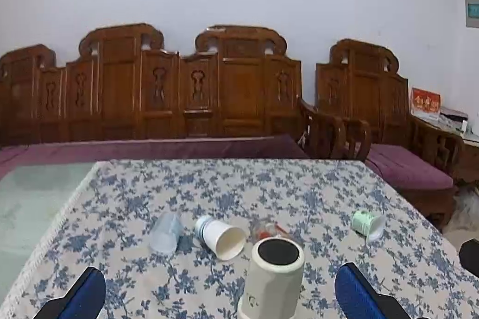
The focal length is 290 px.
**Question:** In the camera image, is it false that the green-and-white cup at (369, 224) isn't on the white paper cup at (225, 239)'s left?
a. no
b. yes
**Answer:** a.

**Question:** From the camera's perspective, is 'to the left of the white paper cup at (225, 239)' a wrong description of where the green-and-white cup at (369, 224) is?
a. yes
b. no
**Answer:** a.

